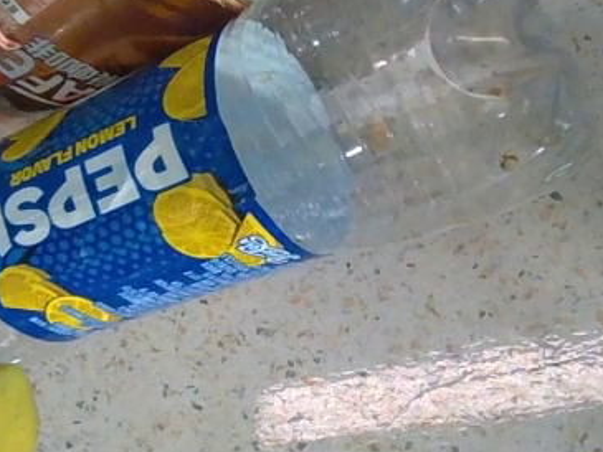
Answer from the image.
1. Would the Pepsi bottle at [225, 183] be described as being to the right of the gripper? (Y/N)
N
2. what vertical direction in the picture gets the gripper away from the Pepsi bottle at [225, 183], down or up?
down
